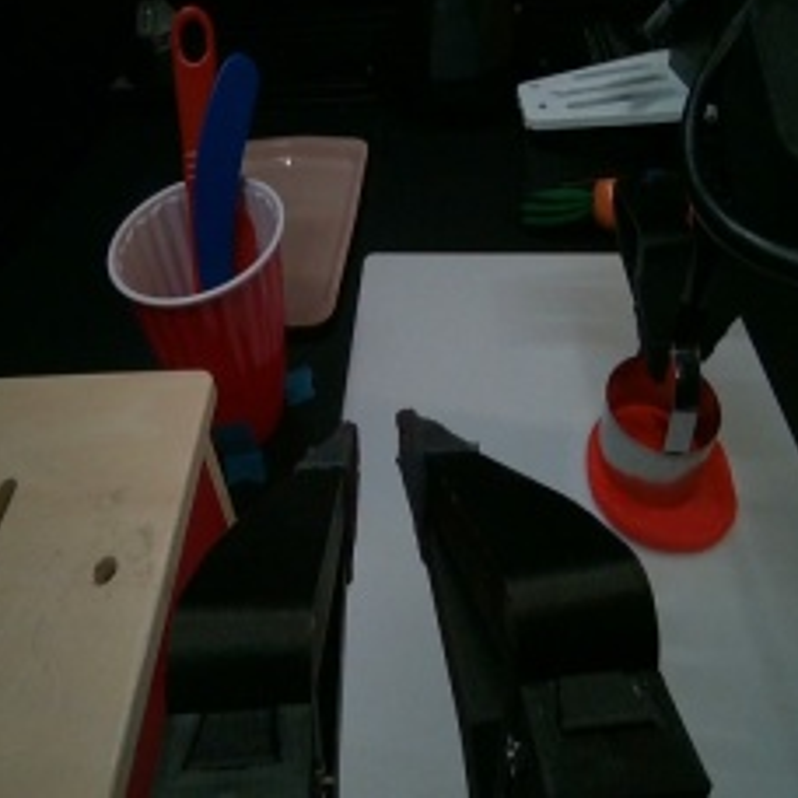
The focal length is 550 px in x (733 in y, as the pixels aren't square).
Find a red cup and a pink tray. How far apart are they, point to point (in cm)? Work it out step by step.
Red cup: at (232, 330), depth ≈ 28.1 cm
Pink tray: at (316, 180), depth ≈ 51.5 cm
Offset in the image plane ≈ 11.5 cm
Depth offset = 51.5 - 28.1 = 23.4 cm
Total distance = √(offset in the image plane² + depth offset²) = √(11.5² + 23.4²) = 26.1 cm
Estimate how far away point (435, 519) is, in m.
0.117
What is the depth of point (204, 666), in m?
0.069
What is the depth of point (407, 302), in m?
0.404
